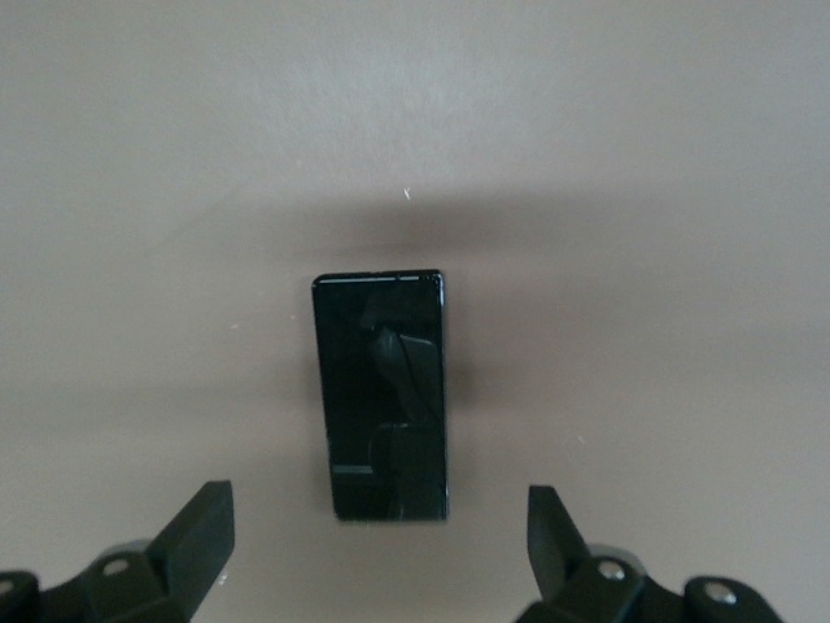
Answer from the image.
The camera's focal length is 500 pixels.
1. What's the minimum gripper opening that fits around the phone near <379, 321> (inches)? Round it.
3 in
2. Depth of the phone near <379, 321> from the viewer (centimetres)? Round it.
27 cm
